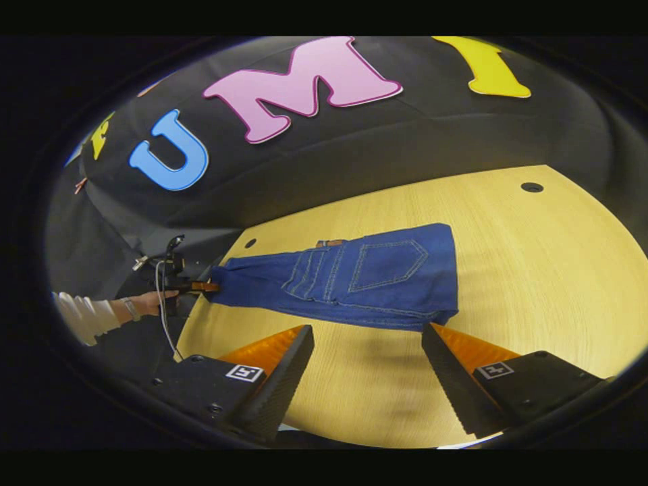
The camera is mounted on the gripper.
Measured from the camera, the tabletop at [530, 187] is 0.30 meters away.
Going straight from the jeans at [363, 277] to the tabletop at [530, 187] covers 0.44 meters.
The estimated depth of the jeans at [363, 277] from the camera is 0.32 meters.
